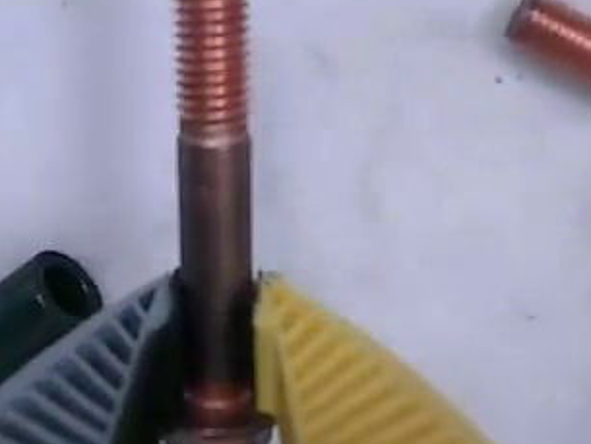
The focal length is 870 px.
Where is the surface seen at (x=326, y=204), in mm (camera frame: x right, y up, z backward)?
(5, 3, -143)

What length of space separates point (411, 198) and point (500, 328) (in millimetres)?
29

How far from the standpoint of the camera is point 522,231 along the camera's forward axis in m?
0.144

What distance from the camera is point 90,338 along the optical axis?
0.355ft

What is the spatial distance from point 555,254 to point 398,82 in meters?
0.039

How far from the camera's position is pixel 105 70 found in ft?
0.435

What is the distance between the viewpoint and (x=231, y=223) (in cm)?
11.3

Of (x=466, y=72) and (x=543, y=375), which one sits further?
(x=543, y=375)

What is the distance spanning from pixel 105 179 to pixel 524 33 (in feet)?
0.225

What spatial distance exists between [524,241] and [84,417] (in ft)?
0.262

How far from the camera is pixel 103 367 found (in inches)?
4.08

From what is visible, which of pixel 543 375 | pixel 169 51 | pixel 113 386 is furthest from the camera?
pixel 543 375

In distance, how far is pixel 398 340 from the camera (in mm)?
154

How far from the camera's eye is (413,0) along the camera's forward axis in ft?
0.417

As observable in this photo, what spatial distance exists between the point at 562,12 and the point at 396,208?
0.129 feet

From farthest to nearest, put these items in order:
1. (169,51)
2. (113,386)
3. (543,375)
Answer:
(543,375) → (169,51) → (113,386)

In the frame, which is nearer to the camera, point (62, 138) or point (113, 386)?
point (113, 386)

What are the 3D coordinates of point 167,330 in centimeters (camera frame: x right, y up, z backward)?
(-1.6, -1.4, -11.4)

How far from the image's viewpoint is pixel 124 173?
0.461 ft

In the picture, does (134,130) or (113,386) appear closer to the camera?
(113,386)

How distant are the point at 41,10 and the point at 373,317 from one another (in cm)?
7.4

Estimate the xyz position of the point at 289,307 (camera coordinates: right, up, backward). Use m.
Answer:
(-0.001, -0.011, -0.115)

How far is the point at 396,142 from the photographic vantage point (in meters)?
0.138
